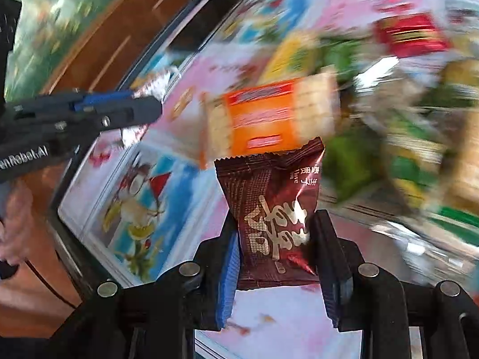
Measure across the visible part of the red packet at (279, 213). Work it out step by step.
True size ≈ 5.8 cm
Edges: (268, 152), (293, 285)
Apparent size = √((293 − 268)² + (285 − 152)²) = 135 px
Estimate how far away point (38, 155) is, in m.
0.095
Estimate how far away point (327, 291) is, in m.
0.080
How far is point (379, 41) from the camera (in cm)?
25.9
